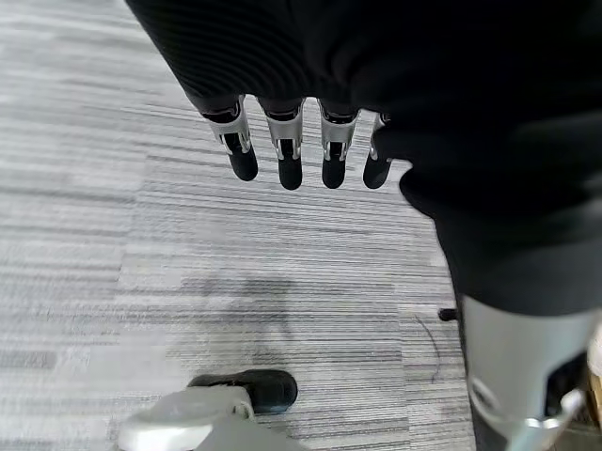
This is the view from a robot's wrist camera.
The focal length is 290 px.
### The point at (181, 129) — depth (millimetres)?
641 mm

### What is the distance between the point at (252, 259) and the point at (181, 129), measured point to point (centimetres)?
33.1 cm

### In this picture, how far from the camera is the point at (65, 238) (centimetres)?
53.4 cm

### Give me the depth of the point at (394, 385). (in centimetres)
56.2 cm

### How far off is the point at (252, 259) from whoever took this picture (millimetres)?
583 mm

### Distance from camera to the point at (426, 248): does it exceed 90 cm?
no

